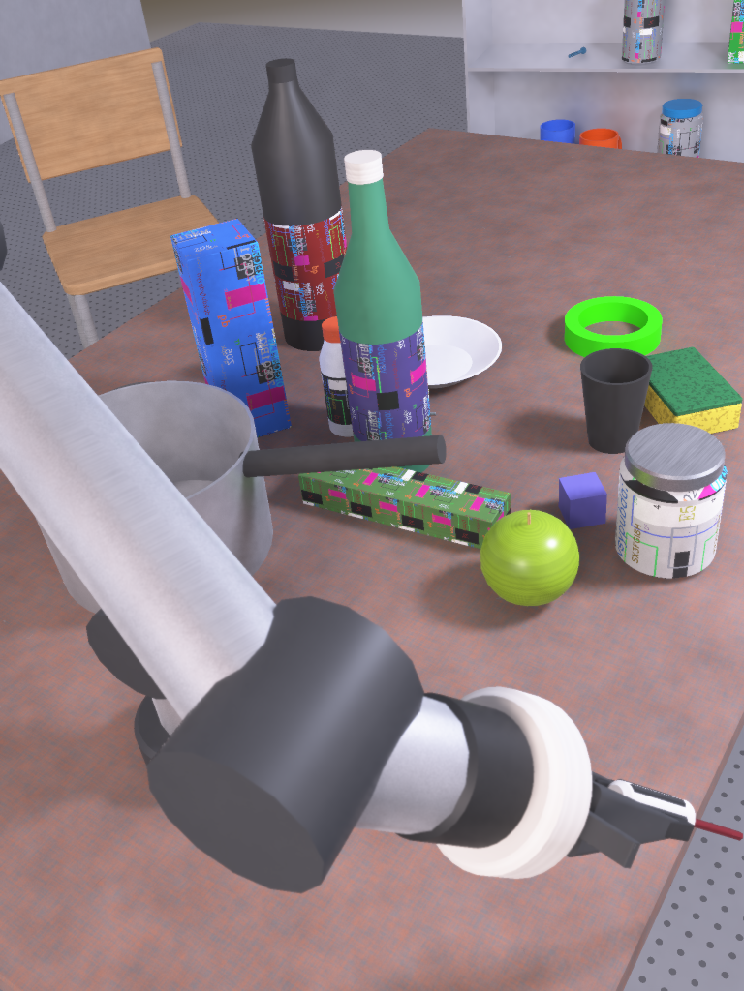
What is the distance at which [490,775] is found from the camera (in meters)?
0.40

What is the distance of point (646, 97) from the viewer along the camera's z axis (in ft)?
6.19

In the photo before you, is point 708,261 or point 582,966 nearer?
point 582,966

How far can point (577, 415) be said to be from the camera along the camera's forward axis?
1016 millimetres

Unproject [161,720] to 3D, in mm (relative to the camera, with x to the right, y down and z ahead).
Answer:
(-147, 158, 700)

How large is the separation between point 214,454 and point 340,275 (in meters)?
0.22

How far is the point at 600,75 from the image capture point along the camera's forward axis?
6.213 ft

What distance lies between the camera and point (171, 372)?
117.0cm

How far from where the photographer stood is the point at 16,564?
3.017 ft

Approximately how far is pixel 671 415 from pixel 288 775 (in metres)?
0.72

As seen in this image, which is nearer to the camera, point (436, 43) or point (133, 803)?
point (133, 803)

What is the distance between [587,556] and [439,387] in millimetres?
306

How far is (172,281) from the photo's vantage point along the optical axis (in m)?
3.46

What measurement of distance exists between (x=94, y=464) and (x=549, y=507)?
560 mm

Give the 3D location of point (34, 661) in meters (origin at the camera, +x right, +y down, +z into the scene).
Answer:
(-0.276, 0.136, 0.819)

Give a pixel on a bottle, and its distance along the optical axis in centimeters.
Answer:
(299, 205), 106.4 centimeters

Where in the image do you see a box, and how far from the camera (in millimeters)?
[409,501], 878 millimeters

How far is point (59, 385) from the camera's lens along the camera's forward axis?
17.84 inches

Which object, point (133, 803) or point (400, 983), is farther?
point (133, 803)
